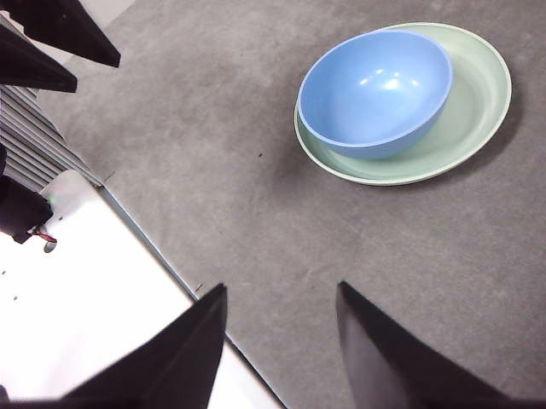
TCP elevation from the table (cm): 20
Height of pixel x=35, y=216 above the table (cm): 2
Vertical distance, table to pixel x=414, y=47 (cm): 5
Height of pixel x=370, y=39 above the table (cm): 5
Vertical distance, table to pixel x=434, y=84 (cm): 3
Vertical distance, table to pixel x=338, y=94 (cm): 2
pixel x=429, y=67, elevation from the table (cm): 4
